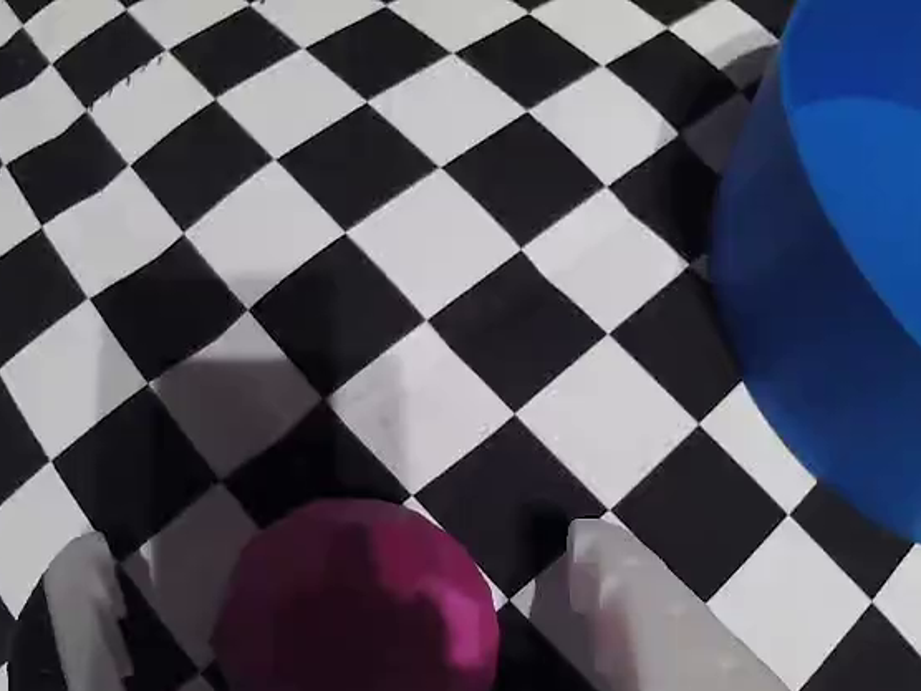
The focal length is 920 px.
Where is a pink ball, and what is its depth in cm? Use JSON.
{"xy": [356, 633], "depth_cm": 9.0}
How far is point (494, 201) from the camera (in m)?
0.148
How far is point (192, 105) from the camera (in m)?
0.154
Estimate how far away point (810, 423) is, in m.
0.127
